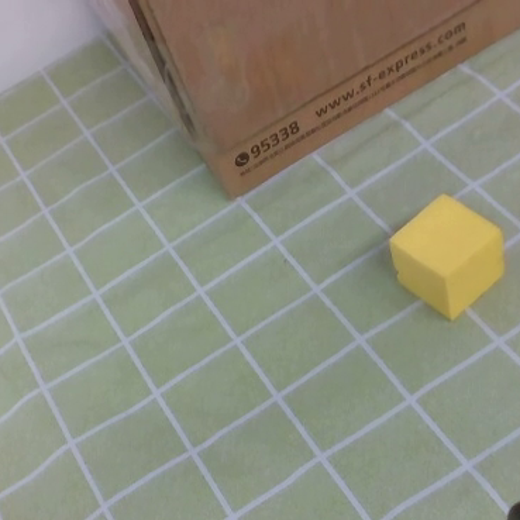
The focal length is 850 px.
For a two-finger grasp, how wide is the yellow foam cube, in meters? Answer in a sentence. I'd estimate 0.049 m.
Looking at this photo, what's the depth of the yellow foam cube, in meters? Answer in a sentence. I'd estimate 0.382 m.
